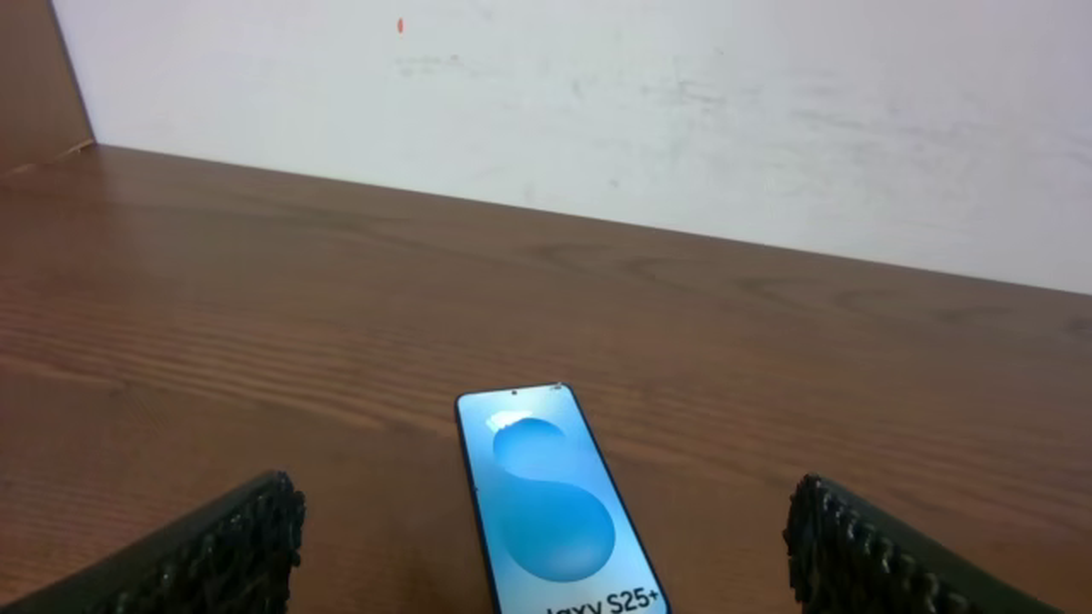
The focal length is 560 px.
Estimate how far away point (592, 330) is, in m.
0.43
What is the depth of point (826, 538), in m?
0.08
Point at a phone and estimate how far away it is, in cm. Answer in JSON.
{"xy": [567, 560], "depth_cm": 25.4}
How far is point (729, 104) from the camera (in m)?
0.54
